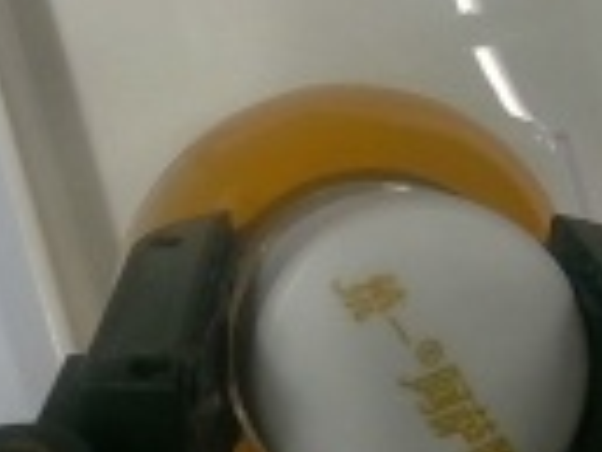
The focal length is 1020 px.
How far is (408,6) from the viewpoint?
0.262 m

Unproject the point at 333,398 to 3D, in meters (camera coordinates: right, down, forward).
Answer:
(0.003, 0.015, 0.090)

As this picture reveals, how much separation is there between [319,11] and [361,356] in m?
0.183

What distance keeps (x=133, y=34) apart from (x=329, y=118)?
0.142 m

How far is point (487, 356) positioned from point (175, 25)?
7.27 inches

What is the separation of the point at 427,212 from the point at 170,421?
3.1 centimetres

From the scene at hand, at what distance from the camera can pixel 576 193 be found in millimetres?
266

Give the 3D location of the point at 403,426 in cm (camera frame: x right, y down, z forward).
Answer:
(0.9, 1.8, 8.9)

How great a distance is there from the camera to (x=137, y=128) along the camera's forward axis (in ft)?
0.840

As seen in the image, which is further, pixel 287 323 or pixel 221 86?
pixel 221 86

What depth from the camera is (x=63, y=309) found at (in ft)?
0.740

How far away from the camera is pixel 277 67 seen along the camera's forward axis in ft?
0.851

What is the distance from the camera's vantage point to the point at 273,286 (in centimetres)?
9.1

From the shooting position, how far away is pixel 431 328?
0.295ft

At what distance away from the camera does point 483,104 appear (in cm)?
26.4

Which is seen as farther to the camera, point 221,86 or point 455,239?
point 221,86

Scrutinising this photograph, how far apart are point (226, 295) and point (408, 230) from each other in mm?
19

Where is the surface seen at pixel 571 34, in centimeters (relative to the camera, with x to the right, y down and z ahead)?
(7.0, -5.0, 26.6)

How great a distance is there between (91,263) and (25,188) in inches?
1.21

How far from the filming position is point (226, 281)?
100 mm
